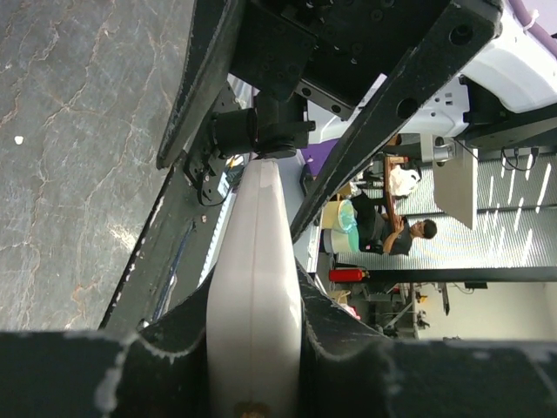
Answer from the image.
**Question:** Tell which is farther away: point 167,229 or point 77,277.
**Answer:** point 167,229

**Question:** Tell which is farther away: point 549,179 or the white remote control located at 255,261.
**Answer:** point 549,179

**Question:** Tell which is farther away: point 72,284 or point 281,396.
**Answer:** point 72,284

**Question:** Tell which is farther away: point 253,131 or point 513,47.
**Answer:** point 253,131

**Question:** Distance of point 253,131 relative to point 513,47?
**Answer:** 30.7 cm

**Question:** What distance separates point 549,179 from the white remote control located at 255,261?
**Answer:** 519.8 cm

